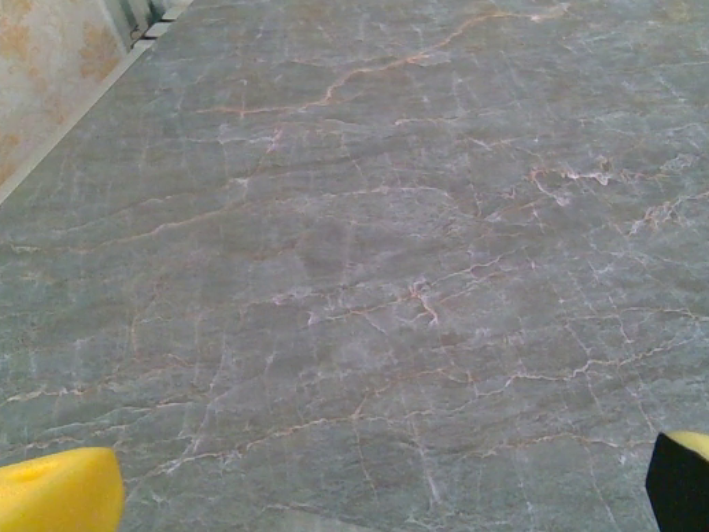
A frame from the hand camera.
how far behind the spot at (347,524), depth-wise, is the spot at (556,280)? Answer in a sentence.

The additional distance from the camera to the spot at (556,280), beyond the spot at (347,524), is 5.0 centimetres.

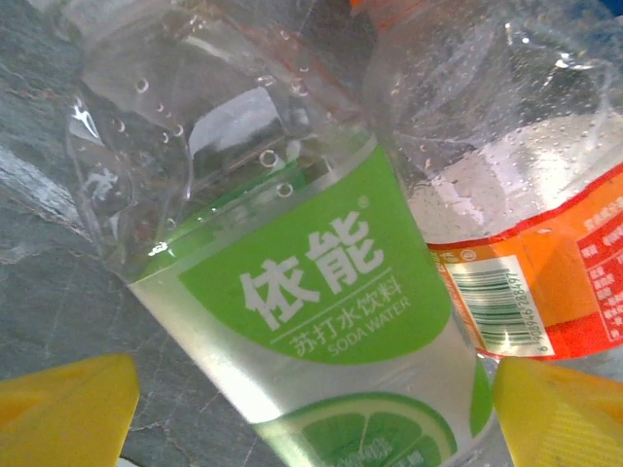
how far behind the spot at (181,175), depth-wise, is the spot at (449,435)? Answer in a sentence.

The additional distance from the camera to the spot at (449,435), beyond the spot at (181,175), is 2.1 centimetres.

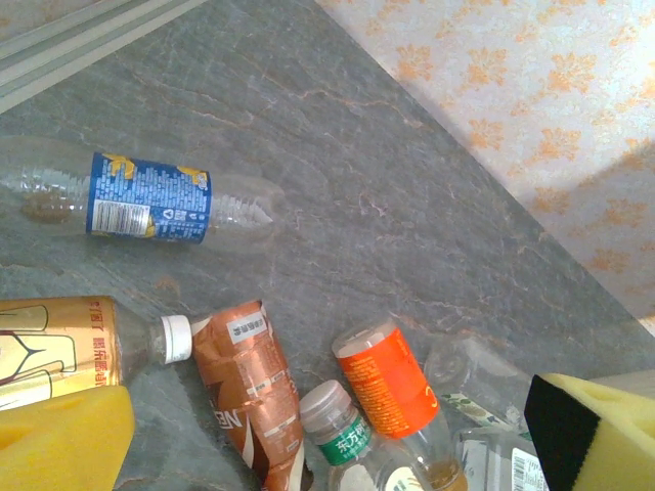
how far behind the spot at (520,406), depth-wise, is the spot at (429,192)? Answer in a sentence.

The additional distance from the camera to the spot at (429,192), beyond the spot at (520,406), is 13.0 centimetres.

